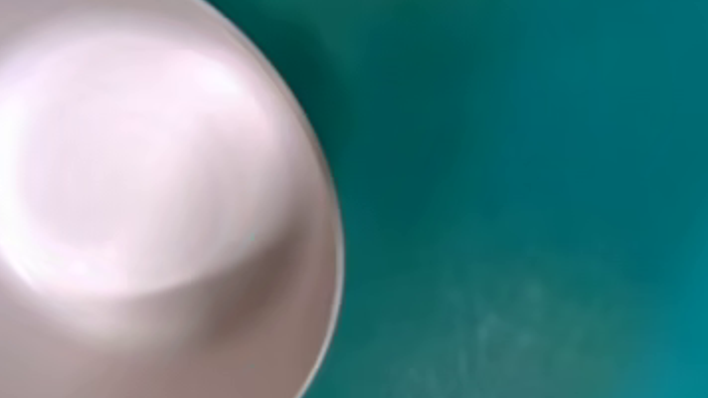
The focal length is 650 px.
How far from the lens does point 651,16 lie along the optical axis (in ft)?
0.52

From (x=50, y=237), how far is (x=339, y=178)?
81 millimetres

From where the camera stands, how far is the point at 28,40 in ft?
0.54

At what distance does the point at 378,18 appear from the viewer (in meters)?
0.17

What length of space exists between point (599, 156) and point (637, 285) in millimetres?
39

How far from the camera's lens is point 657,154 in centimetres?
16.7

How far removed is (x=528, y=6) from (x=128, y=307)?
0.14 m

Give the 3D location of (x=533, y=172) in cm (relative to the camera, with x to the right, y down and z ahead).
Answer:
(4.8, -0.7, 17.1)

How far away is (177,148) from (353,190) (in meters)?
0.05

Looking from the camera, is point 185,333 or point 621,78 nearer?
point 621,78

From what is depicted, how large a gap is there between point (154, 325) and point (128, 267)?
0.02m

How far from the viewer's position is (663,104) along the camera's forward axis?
0.16 m

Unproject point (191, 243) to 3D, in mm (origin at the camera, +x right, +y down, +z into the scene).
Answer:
(-44, 12, 179)

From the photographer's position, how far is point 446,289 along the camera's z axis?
7.16 inches

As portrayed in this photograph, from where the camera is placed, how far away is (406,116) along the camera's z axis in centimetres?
17.0

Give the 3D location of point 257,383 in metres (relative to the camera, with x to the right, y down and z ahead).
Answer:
(-0.025, 0.048, 0.169)

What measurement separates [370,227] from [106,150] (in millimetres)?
73

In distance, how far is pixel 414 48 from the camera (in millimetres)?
166

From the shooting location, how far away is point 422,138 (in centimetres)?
17.2
